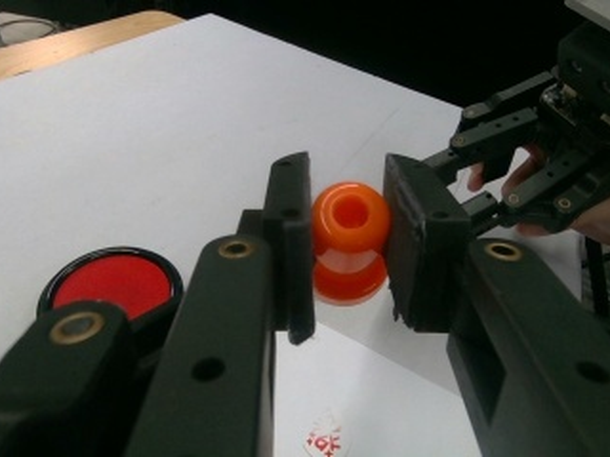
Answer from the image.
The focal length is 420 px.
At what distance from the camera does point (172, 216) appear? Use millimetres. Leave out the unit. -> 280
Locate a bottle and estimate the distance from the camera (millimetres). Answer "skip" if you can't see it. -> skip
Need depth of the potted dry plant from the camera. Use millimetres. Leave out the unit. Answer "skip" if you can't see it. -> skip
Of the orange stamp and point (187, 172), which one is farther from the camera? Answer "skip" if you can't see it. -> point (187, 172)
At what distance from the camera does point (561, 103) appear? Use millimetres. Leave out the unit. -> 209
